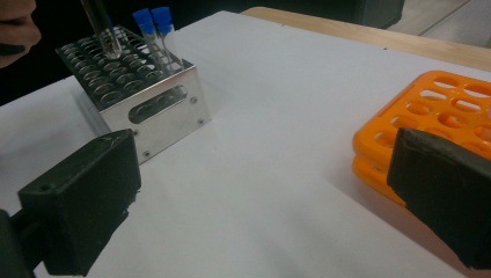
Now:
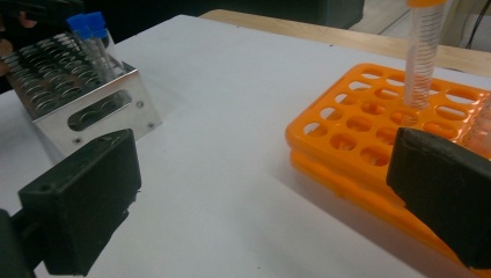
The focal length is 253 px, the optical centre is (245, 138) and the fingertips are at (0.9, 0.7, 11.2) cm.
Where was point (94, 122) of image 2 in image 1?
[150, 116]
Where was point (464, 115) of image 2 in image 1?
out of view
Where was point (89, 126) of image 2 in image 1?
[146, 120]
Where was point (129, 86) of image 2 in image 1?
[185, 82]
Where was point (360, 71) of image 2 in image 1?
[432, 79]
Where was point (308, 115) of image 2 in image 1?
[378, 122]
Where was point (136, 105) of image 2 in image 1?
[189, 101]
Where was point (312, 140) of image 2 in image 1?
[382, 149]
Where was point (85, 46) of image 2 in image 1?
[145, 41]
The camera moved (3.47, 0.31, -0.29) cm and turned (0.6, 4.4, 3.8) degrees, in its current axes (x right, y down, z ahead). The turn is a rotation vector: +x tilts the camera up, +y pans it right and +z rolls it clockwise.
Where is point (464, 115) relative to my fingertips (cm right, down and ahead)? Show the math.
In image 1: out of view, so can't triangulate
Estimated depth ≈ 17.5 cm
Right of the camera ≈ 15.4 cm
Down from the camera ≈ -1.6 cm
Offset = (right, down, depth) - fingertips = (15.4, -1.6, 17.5) - (0.9, 0.7, 11.2) = (14.5, -2.3, 6.3) cm
Between the fingers? no
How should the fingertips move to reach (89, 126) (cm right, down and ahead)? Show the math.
In image 1: (146, 120)
Lens distortion: small
Corrected for the turn = (146, 120) rotated by (-0.6, -4.4, -3.8) degrees = (122, 130)
Parallax in x = 122 - 89 = 33 px
Pixels from centre = 122 - 245 = -123 px
Depth = (focal length × move right - pixels from centre × move ahead) / parallax = (253 × 3.47 - (-123) × (-0.29)) / 33 = (877.91 - 35.67) / 33 = 842.24 / 33 = 25.5 cm
Right of the camera = (x - centre x) × depth / focal length = (89 - 245) × 25.5 / 253 = -15.7 cm
Down from the camera = (y - centre y) × depth / focal length = (126 - 138) × 25.5 / 253 = -1.2 cm
Offset = (right, down, depth) - fingertips = (-15.7, -1.2, 25.5) - (0.9, 0.7, 11.2) = (-16.6, -1.9, 14.3) cm
Between the fingers? no
